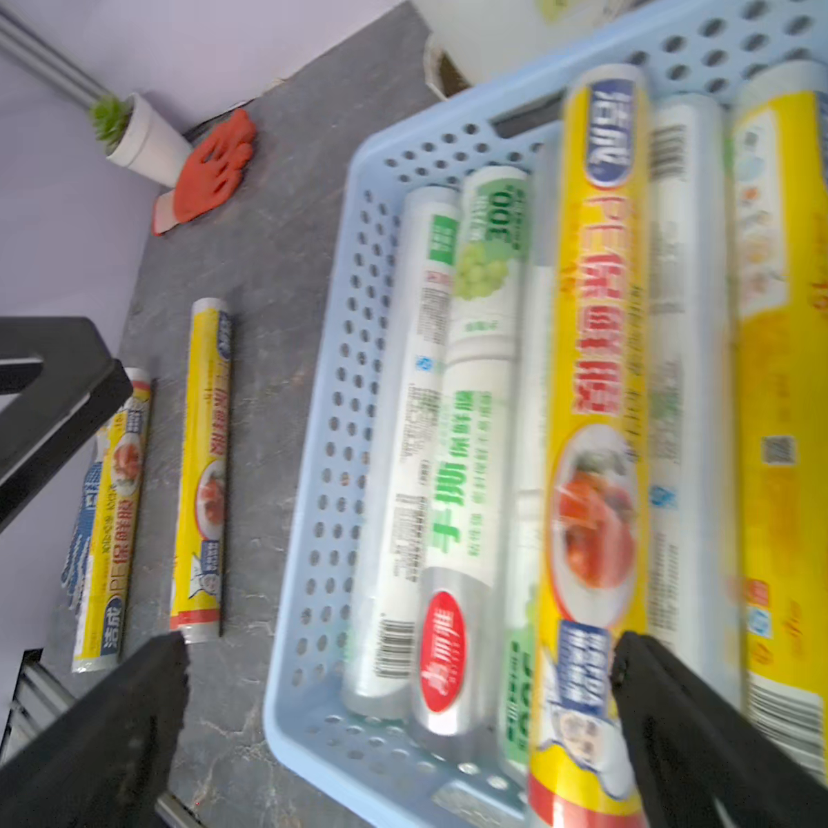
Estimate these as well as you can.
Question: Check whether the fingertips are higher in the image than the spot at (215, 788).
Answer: Yes.

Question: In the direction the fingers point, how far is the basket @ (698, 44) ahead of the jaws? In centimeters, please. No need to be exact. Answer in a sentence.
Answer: The basket @ (698, 44) lies ahead of the gripper tips, along the gripper axis, by 19 centimeters.

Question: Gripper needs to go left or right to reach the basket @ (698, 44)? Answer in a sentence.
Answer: To reach the basket @ (698, 44), the hand has to go right.

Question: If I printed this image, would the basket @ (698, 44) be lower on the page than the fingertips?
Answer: No.

